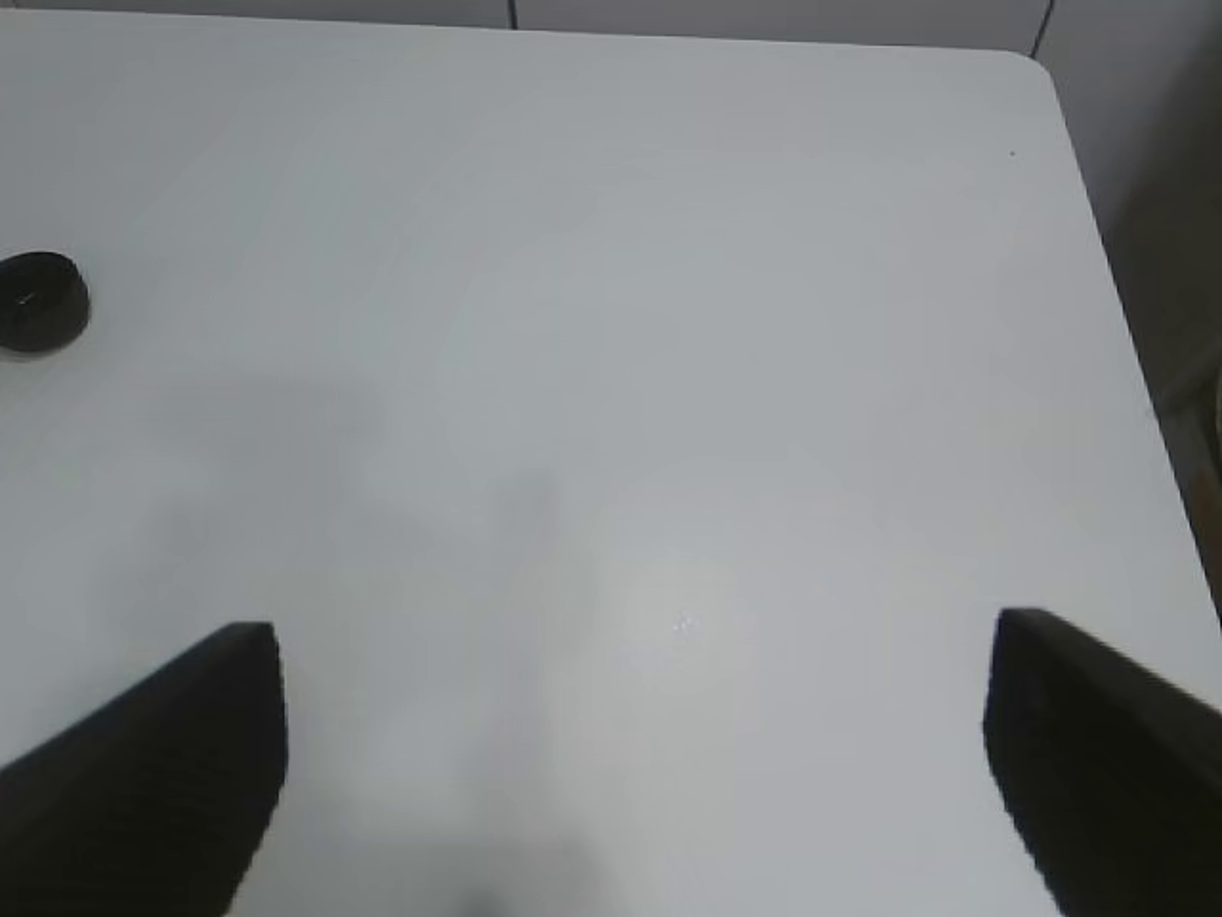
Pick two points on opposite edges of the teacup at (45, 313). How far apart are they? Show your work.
Real size ≈ 5.7 cm
Endpoints: (45, 253), (45, 354)
Apparent size = 354 − 253 = 101 px
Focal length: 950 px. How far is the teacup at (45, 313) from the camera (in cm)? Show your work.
Distance from the camera = focal length × real size ÷ apparent size = 950 × 5.7 ÷ 101 = 53.6 cm
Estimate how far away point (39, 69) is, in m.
0.65
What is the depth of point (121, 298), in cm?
52.8
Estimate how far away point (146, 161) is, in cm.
60.0
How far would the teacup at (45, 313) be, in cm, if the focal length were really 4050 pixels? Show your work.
Distance from the camera = focal length × real size ÷ apparent size = 4050 × 5.7 ÷ 101 = 228.6 cm
